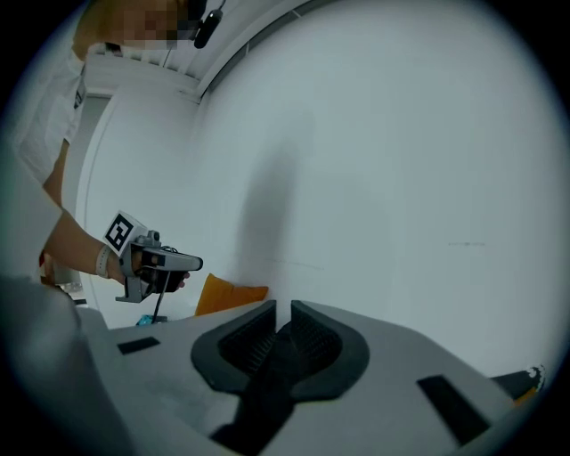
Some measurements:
Operator: How distant is the point at (273, 224) from the point at (196, 126)? Use centimeters. No need to be exact.
Robot: approx 145 cm
Operator: Report the point-to-point distance between the point at (378, 155) and the point at (368, 251). Use centimeters. No need to be exact.
Robot: About 23 cm, straight-line.
Operator: Check: the point at (273, 224) nearer than 100 cm to camera? Write 1 for yes and 0 for no.
Robot: 1
Operator: What is the distance between the point at (212, 198) and the point at (193, 234), measured point to point? Use centimeters. No need to be exact.
Robot: Around 33 cm, point to point.
